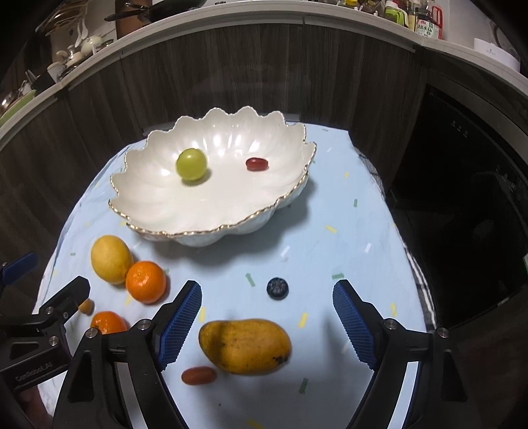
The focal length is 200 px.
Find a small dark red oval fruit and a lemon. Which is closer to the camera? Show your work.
Small dark red oval fruit: at (255, 164), depth: about 29.2 cm
Lemon: at (112, 259), depth: about 16.9 cm
Compare the depths: 16.9 < 29.2
Answer: lemon
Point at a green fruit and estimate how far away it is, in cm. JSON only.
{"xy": [191, 164], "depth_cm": 26.0}
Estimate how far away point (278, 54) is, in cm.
41.6
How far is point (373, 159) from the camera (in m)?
0.677
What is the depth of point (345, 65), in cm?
41.9
